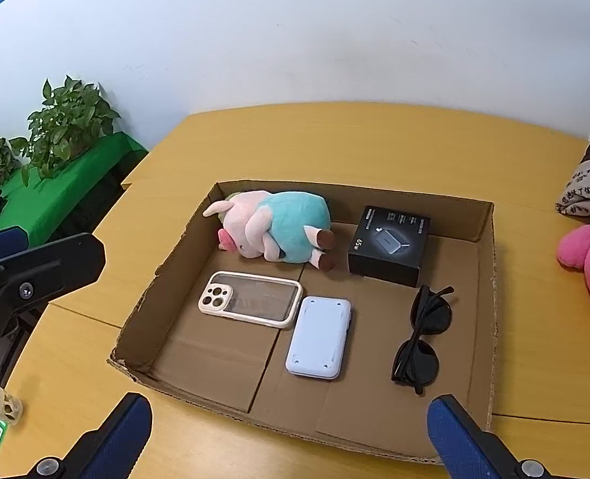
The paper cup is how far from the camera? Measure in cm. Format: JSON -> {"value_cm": null}
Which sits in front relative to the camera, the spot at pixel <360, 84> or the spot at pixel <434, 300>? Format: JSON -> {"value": "spot at pixel <434, 300>"}
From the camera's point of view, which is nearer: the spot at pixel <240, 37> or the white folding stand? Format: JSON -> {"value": null}
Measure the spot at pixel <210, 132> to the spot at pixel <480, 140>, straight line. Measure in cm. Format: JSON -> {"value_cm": 75.9}
